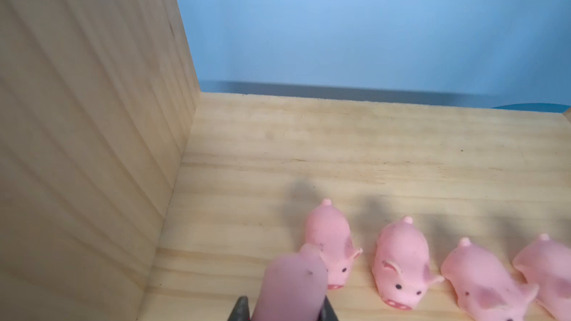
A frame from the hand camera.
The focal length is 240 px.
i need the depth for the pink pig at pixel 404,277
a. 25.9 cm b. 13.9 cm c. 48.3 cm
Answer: b.
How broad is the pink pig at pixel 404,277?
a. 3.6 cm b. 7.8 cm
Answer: a.
